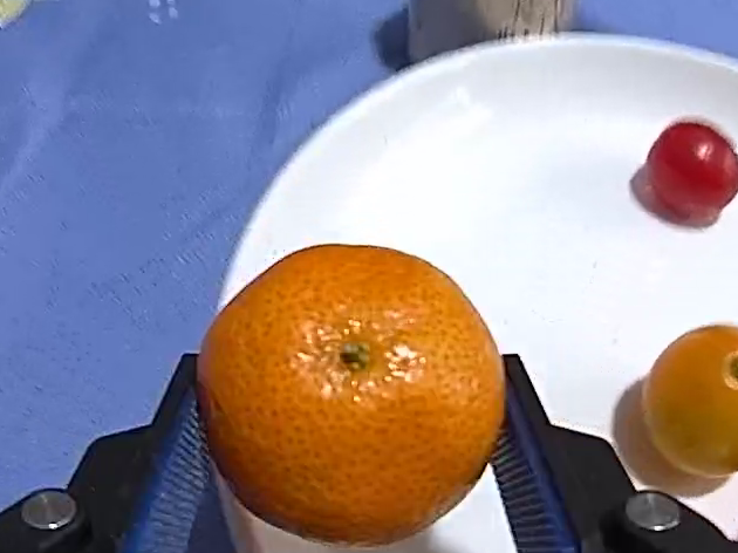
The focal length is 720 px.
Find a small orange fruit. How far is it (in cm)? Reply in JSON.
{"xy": [717, 398], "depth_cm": 14.3}
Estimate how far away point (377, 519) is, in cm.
9.2
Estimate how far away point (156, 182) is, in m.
0.242
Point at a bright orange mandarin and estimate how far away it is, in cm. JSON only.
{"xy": [354, 393], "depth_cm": 9.1}
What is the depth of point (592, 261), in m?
0.213
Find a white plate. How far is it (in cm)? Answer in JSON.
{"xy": [477, 106], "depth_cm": 23.3}
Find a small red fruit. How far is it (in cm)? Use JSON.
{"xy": [694, 170], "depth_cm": 21.0}
